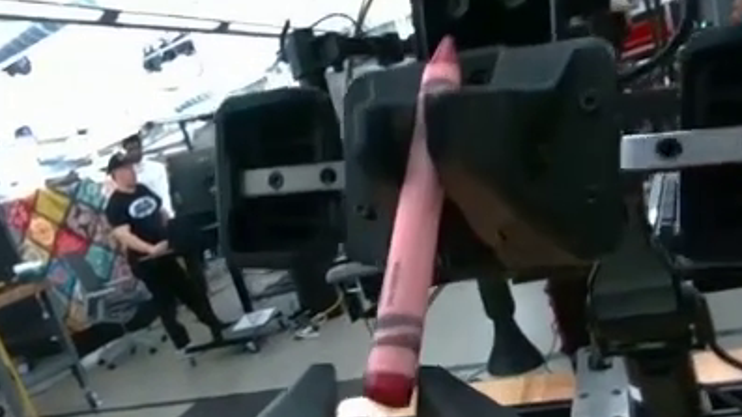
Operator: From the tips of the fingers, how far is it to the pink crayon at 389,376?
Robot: 4 mm
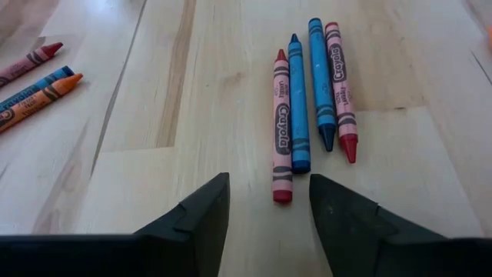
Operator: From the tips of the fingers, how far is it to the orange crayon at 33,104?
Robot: 158 mm
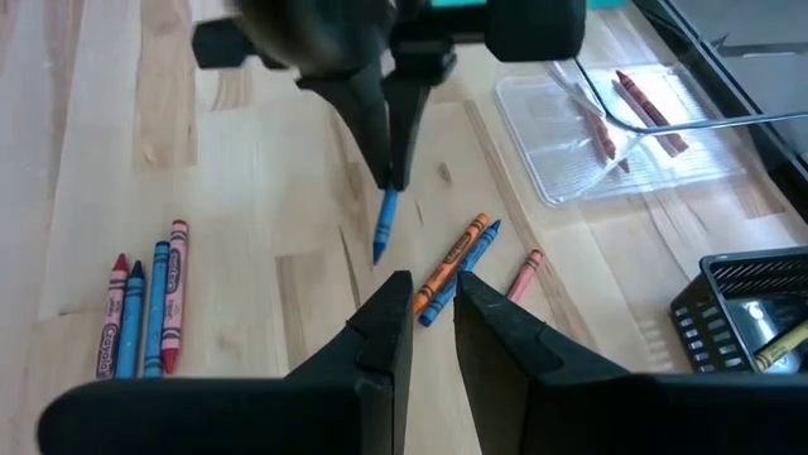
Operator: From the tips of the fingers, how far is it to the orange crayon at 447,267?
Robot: 155 mm
